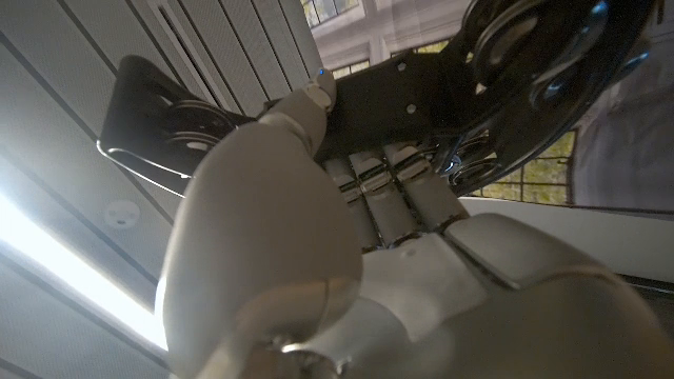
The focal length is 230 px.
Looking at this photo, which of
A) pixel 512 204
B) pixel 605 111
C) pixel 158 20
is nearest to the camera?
pixel 605 111

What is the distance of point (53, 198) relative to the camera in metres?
0.80

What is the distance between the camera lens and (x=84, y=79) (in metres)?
0.84

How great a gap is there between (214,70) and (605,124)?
140.7cm

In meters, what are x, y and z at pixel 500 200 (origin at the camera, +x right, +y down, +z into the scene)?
(0.446, 0.012, 0.616)

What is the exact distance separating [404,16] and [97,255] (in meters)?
1.28

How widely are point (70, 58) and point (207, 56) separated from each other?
1.613 ft

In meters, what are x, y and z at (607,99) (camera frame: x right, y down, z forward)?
(0.488, -0.156, 0.415)

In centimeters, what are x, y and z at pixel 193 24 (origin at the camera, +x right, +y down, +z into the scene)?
(-64.5, -73.3, 109.3)

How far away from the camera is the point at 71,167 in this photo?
83.1cm

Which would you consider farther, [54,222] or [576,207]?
[54,222]

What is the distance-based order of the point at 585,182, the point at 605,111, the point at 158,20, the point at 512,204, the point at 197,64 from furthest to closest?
the point at 197,64 → the point at 158,20 → the point at 512,204 → the point at 585,182 → the point at 605,111

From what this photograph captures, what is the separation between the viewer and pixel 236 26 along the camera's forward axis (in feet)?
4.12

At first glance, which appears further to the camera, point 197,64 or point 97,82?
point 197,64

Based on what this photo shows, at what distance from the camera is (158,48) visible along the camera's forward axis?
100.1 centimetres

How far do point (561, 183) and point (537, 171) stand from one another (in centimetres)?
5.2

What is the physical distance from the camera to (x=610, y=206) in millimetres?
490

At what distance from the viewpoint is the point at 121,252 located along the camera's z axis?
96.4 centimetres

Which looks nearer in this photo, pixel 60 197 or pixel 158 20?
pixel 60 197

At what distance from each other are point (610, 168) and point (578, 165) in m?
0.05

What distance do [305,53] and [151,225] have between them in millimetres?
1293

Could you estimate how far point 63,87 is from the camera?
2.650ft

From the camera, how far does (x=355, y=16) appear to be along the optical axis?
0.59m
